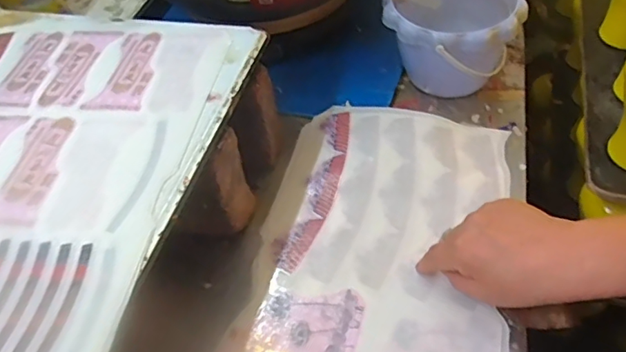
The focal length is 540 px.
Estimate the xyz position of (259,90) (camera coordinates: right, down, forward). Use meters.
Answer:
(-0.050, -0.085, 0.537)

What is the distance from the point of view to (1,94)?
537mm

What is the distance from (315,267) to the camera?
52.1 cm

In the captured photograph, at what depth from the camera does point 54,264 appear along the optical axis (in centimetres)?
40.4

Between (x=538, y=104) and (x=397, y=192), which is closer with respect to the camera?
(x=397, y=192)

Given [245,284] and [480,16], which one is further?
[480,16]

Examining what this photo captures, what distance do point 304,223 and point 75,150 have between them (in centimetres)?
21.5

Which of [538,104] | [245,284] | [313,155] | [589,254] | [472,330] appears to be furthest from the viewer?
[538,104]

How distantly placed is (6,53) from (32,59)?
0.038 meters

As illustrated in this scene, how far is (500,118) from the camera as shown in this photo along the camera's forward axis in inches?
24.38

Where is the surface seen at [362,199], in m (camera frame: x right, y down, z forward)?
(0.055, 0.023, 0.559)

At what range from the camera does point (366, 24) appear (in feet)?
2.502

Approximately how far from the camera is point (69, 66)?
553mm

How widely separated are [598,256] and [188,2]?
489 millimetres

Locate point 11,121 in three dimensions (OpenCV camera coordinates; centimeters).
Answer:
(-26.0, -5.0, 51.0)

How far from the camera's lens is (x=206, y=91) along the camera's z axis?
496mm

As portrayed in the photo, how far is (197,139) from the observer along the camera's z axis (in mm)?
462

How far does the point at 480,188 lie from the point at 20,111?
0.444 m

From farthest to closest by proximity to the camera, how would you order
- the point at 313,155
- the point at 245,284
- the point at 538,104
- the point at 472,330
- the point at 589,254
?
1. the point at 538,104
2. the point at 313,155
3. the point at 245,284
4. the point at 472,330
5. the point at 589,254

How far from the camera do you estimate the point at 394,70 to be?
672mm

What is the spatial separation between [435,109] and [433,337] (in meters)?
0.289

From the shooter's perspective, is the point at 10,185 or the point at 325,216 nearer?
the point at 10,185

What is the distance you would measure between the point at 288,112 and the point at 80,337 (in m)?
0.366
